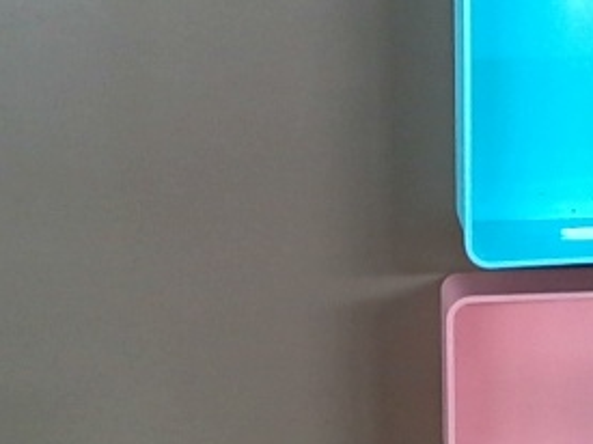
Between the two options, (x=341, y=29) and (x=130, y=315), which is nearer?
(x=341, y=29)

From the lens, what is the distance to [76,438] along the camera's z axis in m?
0.63

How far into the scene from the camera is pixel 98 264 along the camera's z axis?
60.4cm

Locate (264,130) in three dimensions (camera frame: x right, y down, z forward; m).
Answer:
(-0.022, -0.064, 0.583)

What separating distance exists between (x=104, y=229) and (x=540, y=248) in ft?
0.98

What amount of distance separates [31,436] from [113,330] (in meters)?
0.10

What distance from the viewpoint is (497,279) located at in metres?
0.55

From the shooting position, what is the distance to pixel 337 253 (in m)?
0.59

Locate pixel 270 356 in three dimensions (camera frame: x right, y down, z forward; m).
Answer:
(-0.018, 0.097, 0.609)

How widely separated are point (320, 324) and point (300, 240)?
63 mm

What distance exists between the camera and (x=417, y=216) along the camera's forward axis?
1.930 feet

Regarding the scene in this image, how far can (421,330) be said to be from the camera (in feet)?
1.97

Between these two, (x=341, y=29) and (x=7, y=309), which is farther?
(x=7, y=309)

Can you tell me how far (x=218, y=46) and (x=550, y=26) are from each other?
229 millimetres

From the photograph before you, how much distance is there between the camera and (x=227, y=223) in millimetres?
595

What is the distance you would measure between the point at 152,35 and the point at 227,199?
0.12 m

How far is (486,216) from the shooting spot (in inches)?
23.16

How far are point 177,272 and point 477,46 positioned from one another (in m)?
0.26

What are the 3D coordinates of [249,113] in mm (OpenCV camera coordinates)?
(-32, -76, 582)

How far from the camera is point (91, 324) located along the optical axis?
0.61 meters
